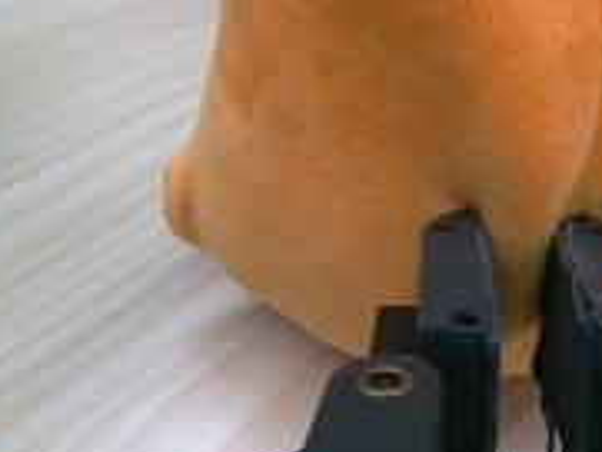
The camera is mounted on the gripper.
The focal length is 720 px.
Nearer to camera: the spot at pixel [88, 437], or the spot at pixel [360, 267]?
the spot at pixel [360, 267]
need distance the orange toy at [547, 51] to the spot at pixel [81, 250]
approx. 0.148 m
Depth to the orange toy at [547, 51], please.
approx. 0.078 m
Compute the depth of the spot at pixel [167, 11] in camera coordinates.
approx. 0.308 m
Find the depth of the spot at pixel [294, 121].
approx. 0.100 m
